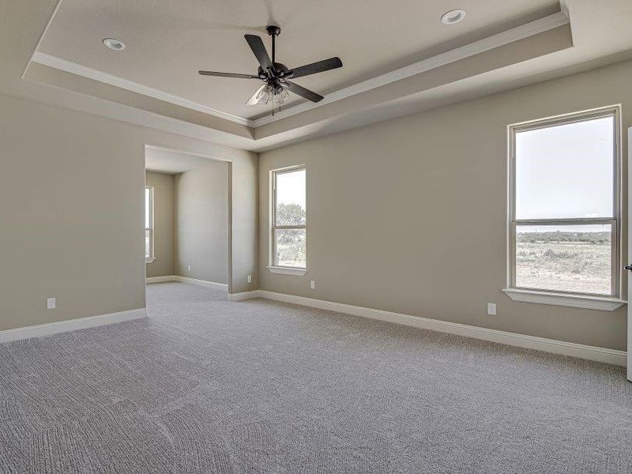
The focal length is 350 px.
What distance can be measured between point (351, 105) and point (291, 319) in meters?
2.87

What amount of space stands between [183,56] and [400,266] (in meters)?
3.44

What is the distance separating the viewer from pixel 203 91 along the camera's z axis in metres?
4.25

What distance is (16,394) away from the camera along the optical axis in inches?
95.8

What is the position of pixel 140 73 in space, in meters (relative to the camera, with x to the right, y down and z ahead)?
(-1.92, -1.78, 3.73)

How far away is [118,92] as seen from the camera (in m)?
3.93

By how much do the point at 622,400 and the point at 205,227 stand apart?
7172mm

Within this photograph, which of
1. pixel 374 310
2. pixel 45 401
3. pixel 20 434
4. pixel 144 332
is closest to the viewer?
pixel 20 434

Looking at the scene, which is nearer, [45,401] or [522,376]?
[45,401]

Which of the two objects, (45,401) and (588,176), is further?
(588,176)

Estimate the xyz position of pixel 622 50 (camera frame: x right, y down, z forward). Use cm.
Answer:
(252, -153, 299)

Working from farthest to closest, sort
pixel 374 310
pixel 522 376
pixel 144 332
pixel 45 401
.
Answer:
pixel 374 310
pixel 144 332
pixel 522 376
pixel 45 401

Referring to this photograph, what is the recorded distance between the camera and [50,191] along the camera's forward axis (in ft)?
13.0

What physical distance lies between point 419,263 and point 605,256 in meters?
1.75

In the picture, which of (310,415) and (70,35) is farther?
(70,35)

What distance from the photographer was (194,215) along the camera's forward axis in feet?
26.7

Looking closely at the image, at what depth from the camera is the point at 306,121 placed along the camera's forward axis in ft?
15.8

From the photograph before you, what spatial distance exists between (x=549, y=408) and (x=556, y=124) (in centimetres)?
266

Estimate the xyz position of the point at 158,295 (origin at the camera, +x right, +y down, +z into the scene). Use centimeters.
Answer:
(-301, 110, 654)

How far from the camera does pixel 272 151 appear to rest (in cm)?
617

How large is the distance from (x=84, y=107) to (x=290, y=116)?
2576 mm

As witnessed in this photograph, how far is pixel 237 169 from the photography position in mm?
6056

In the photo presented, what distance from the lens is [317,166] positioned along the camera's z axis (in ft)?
18.0
